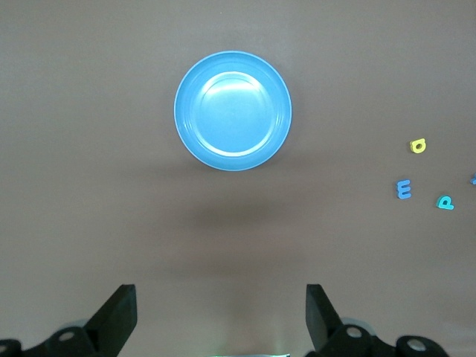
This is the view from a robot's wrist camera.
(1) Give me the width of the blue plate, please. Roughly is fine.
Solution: around 20 cm
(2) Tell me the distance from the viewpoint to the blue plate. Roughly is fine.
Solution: around 50 cm
